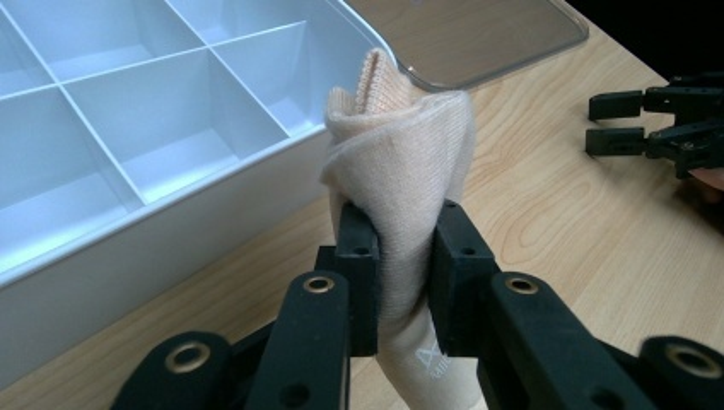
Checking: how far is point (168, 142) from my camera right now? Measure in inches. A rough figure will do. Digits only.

8

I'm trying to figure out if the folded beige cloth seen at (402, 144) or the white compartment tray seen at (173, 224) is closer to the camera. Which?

folded beige cloth

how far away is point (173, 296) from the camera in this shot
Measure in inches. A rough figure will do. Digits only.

6

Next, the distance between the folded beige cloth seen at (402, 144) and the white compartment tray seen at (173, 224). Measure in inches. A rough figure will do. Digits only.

3

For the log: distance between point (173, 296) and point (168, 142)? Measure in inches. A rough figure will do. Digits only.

3

